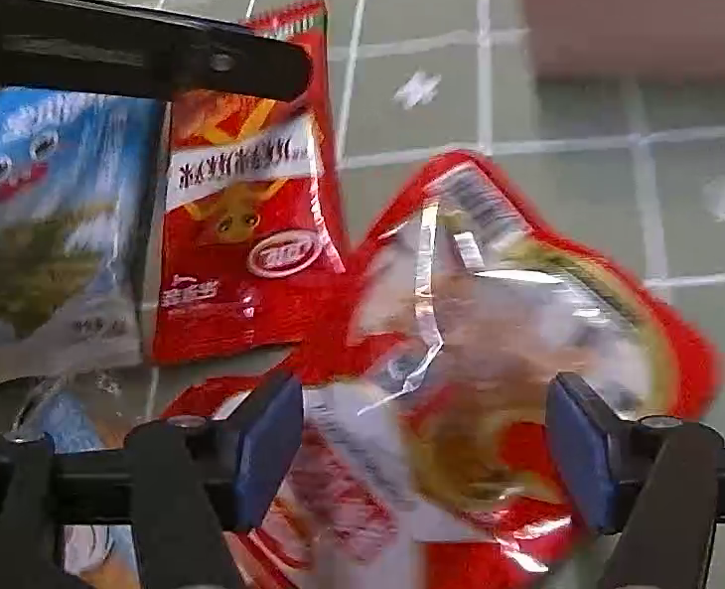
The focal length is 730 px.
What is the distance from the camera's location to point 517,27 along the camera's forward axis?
0.809 ft

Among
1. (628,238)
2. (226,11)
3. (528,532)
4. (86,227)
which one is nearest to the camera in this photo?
(528,532)

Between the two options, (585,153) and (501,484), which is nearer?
(501,484)

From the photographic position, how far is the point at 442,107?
0.24 m

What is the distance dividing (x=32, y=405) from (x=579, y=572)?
173 millimetres

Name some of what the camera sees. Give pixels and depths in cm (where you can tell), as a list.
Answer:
- large red clear-window packet (494, 328)
- blue seaweed packet (42, 238): 23.8 cm

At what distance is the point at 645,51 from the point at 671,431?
16.7 cm

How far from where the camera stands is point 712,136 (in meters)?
0.20

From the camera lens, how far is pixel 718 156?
20.2 cm

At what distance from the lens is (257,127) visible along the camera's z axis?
238 millimetres

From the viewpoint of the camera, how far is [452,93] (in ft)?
0.79

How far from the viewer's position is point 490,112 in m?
0.23

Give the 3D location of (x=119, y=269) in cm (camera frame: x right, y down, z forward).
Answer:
(-7.7, -0.7, 22.8)

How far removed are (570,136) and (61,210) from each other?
17.3 cm

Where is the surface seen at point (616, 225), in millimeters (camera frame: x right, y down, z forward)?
(72, -19, 202)

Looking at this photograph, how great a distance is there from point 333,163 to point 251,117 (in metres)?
0.03

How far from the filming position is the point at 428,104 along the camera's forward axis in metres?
0.24

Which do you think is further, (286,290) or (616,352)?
(286,290)
